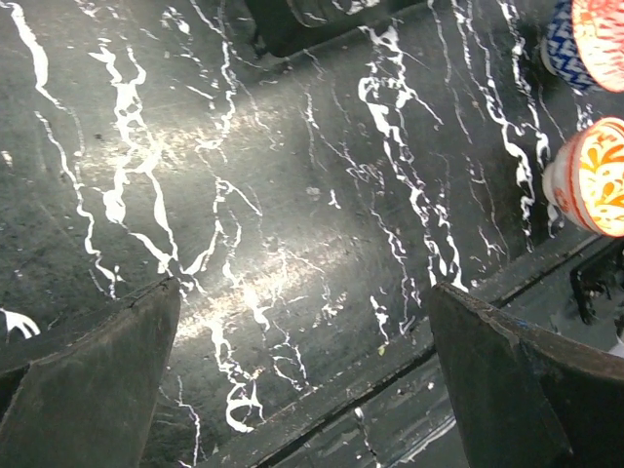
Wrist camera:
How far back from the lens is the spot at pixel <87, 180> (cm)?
Roughly 26.2 cm.
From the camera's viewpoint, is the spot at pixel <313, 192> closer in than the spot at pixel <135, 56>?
No.
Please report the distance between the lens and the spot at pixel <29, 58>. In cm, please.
Roughly 24.9 cm.
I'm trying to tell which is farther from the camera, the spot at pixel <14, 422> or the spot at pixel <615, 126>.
The spot at pixel <615, 126>.
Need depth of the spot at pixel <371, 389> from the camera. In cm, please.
Roughly 35.7 cm.
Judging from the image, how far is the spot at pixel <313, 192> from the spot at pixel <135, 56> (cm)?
Roughly 15.5 cm.
